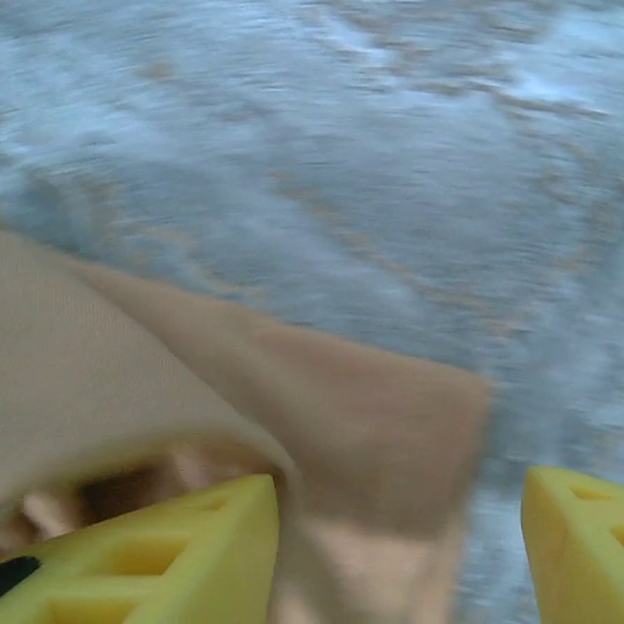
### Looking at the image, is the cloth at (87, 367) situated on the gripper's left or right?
Left, as far as I can tell.

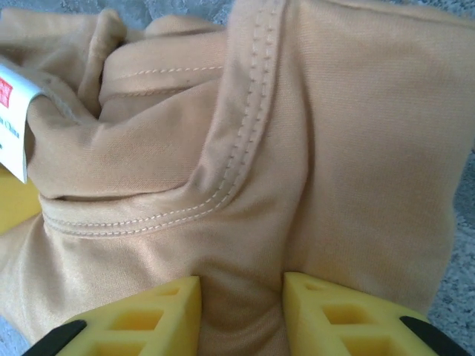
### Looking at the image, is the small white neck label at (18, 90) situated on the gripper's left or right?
Left, as far as I can tell.

